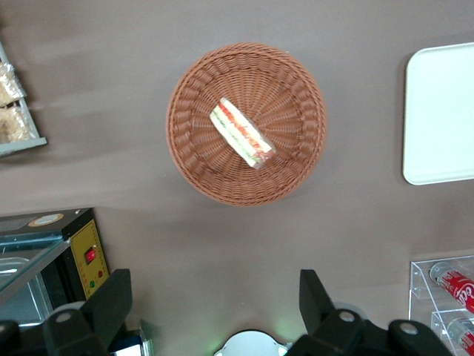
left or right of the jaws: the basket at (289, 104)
The answer is right.

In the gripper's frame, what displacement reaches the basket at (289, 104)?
Move 11.0 centimetres to the right, 13.4 centimetres up and 41.3 centimetres forward.

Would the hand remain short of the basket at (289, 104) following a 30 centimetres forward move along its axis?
yes

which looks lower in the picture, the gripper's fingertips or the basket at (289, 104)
In the picture, the gripper's fingertips appear lower than the basket at (289, 104).

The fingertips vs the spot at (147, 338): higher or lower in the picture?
The fingertips are higher in the picture.

